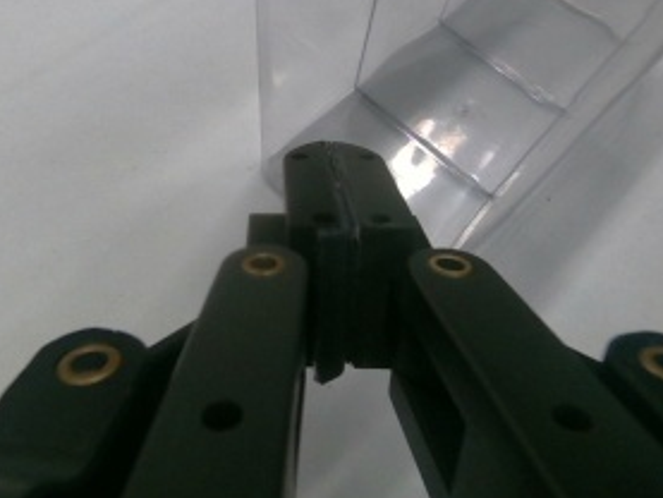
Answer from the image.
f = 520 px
### Seen from the camera, which is farther off, the spot at pixel [56, 355] or the spot at pixel [365, 274]?
(A) the spot at pixel [365, 274]
(B) the spot at pixel [56, 355]
A

### The spot at pixel [144, 166] is it farther from camera than the spot at pixel [65, 329]?
(A) No
(B) Yes
B

### How far from the spot at pixel [144, 166] is the spot at pixel [365, 274]?
(A) 84 mm
(B) 137 mm
A

